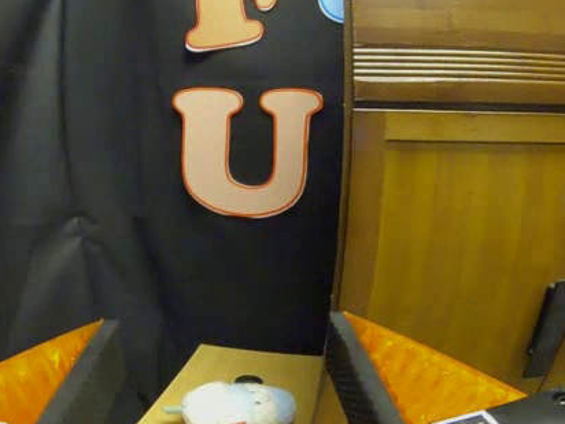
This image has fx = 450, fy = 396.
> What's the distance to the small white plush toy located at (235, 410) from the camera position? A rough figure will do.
About 64 centimeters.
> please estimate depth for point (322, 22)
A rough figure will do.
About 86 centimeters.
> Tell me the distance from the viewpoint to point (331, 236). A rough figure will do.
About 95 centimeters.
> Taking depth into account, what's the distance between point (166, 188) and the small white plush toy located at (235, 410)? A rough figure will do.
About 59 centimeters.
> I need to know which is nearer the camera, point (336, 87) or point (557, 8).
Point (557, 8).
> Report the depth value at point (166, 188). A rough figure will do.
About 98 centimeters.
